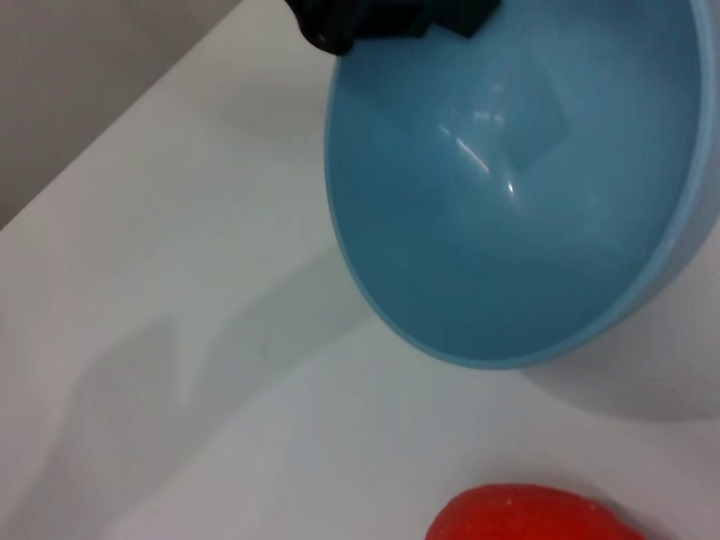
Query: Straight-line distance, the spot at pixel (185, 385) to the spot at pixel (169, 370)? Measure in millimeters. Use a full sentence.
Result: As the crow flies, the spot at pixel (185, 385) to the spot at pixel (169, 370) is 19 mm.
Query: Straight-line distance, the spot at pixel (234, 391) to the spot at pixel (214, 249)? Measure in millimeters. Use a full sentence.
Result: As the crow flies, the spot at pixel (234, 391) to the spot at pixel (214, 249) is 114 mm.
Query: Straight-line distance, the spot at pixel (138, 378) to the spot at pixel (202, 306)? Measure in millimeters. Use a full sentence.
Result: As the crow flies, the spot at pixel (138, 378) to the spot at pixel (202, 306) is 57 mm.
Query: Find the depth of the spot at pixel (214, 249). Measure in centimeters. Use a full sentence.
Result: Relative to the camera, the spot at pixel (214, 249) sits at a depth of 45.5 cm.
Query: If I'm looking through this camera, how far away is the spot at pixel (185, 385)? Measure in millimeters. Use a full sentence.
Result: Seen from the camera, the spot at pixel (185, 385) lies at a depth of 398 mm.
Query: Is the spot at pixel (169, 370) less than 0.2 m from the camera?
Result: no
